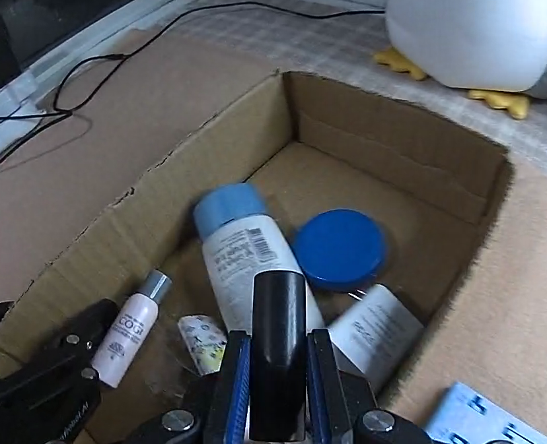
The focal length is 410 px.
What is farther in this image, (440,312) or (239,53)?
(239,53)

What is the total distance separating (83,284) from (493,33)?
1.106 feet

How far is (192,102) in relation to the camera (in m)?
0.371

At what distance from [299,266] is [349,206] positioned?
62 millimetres

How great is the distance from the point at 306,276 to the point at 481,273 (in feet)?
0.349

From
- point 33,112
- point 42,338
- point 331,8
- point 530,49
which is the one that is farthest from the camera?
point 331,8

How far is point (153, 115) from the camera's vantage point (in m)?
0.370

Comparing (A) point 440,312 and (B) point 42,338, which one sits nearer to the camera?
(A) point 440,312

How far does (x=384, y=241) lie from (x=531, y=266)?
10.0cm

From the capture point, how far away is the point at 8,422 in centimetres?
12.6

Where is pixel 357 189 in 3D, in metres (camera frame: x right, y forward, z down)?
(0.056, 0.268, -0.022)

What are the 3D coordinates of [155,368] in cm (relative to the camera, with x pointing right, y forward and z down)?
(-6.7, 21.3, 8.2)

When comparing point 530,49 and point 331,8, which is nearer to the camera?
point 530,49

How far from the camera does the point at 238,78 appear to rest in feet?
1.256

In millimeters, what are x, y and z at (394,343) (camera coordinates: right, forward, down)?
(55, 174, 55)

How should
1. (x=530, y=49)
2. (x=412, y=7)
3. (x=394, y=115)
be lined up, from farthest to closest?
(x=412, y=7) → (x=530, y=49) → (x=394, y=115)

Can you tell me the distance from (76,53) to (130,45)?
82mm

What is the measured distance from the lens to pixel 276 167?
29.1 cm

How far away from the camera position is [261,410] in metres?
0.108

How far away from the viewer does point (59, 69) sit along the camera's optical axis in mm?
466

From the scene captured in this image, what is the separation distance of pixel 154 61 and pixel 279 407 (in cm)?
43.5

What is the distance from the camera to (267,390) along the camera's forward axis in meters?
0.109

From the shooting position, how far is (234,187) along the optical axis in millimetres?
248
